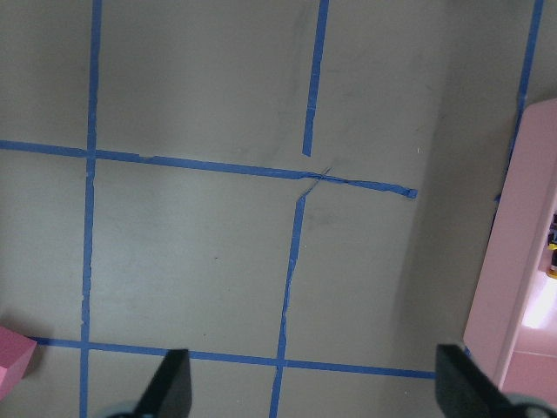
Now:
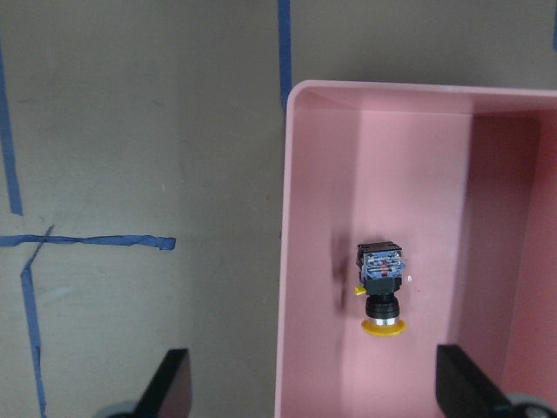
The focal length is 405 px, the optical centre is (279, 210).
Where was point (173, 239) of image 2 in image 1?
[416, 191]
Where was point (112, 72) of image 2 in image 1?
[402, 60]
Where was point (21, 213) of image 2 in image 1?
[309, 155]
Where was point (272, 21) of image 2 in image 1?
[523, 39]
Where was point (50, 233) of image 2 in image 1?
[326, 173]
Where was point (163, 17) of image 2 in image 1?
[447, 25]
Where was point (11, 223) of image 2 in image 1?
[301, 161]
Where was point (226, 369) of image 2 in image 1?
[431, 297]
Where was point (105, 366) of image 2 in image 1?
[341, 282]
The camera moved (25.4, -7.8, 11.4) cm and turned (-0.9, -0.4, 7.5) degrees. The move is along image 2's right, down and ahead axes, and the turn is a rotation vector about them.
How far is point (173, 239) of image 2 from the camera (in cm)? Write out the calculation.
Same point in image 1: (416, 191)
Lens distortion: small
Corrected for the turn = (416, 191) rotated by (0.9, 0.4, -7.5) degrees = (415, 167)
Parallax in x = 415 - 173 = 242 px
Pixels from centre = 415 - 279 = 136 px
Depth = (focal length * move right - pixels from centre * move ahead) / parallax = (405 * 25.4 - 136 * 11.4) / 242 = (10287 - 1550.4) / 242 = 8736.6 / 242 = 36.1 cm
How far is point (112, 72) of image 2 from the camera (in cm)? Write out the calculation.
Same point in image 1: (402, 60)
Lens distortion: small
Corrected for the turn = (402, 60) rotated by (0.9, 0.4, -7.5) degrees = (385, 37)
Parallax in x = 385 - 112 = 273 px
Pixels from centre = 385 - 279 = 106 px
Depth = (focal length * move right - pixels from centre * move ahead) / parallax = (405 * 25.4 - 106 * 11.4) / 273 = (10287 - 1208.4) / 273 = 9078.6 / 273 = 33.3 cm
